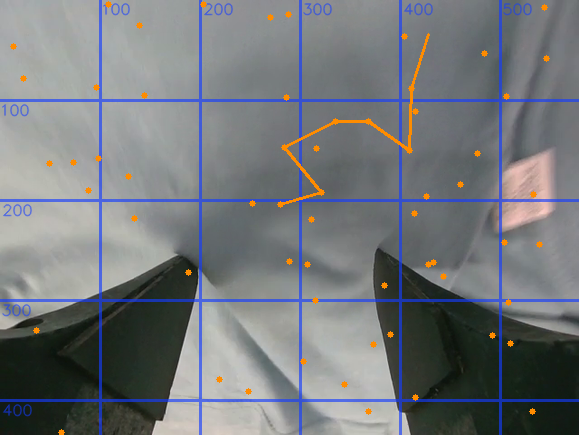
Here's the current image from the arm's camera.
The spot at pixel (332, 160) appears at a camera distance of 5.3in.
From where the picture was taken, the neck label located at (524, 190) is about 5.4in away.
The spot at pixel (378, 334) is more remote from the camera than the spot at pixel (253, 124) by 2.0in.
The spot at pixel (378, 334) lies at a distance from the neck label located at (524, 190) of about 3.7in.
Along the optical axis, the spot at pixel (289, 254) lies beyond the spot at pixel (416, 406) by 2.5in.
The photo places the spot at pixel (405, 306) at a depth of 4.1in.
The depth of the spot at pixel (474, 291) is 6.4in.
